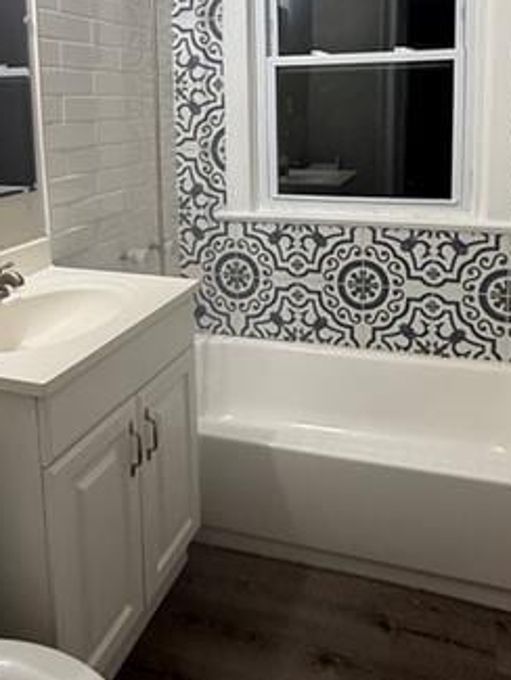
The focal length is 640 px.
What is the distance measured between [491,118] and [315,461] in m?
1.25

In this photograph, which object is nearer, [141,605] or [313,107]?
[141,605]

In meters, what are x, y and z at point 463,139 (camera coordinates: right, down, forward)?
(0.75, -0.73, 2.20)

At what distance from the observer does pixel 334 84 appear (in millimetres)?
2287

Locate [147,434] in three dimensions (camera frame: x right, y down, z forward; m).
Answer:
(-0.25, 0.19, 1.56)

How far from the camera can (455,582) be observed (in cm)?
194

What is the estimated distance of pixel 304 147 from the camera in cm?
241

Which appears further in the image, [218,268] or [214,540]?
[218,268]

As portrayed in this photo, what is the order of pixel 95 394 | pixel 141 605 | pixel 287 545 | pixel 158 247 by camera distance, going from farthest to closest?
1. pixel 158 247
2. pixel 287 545
3. pixel 141 605
4. pixel 95 394

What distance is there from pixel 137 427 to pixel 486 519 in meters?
0.95

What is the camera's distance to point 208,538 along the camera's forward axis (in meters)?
2.16

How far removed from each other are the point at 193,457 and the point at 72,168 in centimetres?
91

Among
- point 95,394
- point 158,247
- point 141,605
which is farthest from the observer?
point 158,247

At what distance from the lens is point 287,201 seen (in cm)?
248

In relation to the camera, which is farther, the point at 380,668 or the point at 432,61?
the point at 432,61

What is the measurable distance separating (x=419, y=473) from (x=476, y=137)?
1148mm

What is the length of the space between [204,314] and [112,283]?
1.01 meters

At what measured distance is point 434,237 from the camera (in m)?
2.29

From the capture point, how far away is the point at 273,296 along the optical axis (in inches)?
101

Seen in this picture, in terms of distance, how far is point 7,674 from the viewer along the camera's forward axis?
3.84 ft

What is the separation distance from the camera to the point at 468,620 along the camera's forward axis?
189 cm

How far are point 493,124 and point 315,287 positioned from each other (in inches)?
34.6

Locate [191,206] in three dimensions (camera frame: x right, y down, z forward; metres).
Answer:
(-0.26, -0.56, 2.53)
